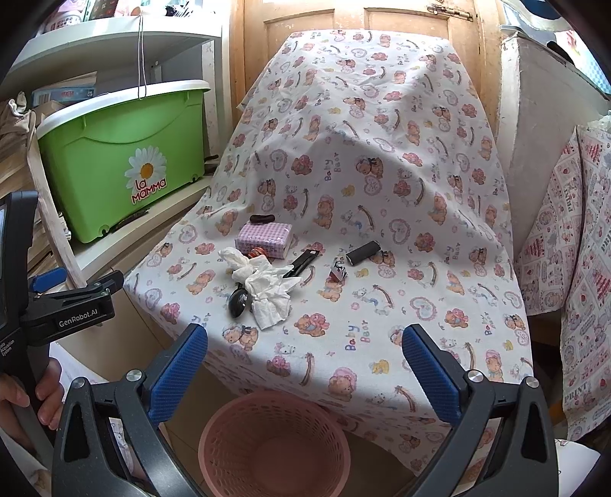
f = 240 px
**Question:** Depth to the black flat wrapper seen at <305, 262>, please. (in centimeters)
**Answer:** Around 30.8cm.

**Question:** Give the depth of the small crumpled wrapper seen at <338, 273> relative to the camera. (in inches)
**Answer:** The depth is 11.3in.

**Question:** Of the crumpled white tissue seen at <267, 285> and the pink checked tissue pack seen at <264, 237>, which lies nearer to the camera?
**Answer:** The crumpled white tissue, I think.

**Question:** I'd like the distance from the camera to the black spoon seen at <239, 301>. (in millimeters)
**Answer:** The depth is 241mm.

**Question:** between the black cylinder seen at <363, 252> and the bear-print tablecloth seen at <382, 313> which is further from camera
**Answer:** The black cylinder lies farther out.

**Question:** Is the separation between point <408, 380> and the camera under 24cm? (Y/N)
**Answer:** Y.

